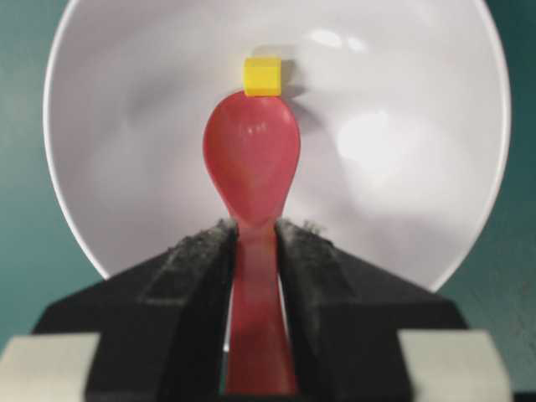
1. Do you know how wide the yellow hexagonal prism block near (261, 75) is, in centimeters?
about 1.4 centimeters
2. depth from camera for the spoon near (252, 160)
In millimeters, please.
about 186 millimeters
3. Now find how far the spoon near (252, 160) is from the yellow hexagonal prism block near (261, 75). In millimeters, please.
about 34 millimeters
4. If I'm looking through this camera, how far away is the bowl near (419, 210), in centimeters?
about 19.7 centimeters
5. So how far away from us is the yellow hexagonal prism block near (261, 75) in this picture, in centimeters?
about 19.8 centimeters
